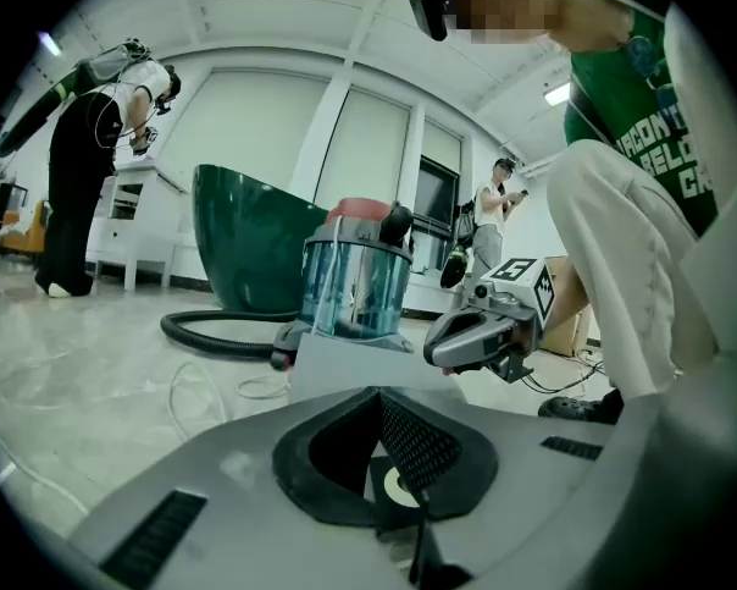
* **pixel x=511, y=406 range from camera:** 0.330 m
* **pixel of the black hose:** x=216, y=345
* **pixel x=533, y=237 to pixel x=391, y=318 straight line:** 3.271 m
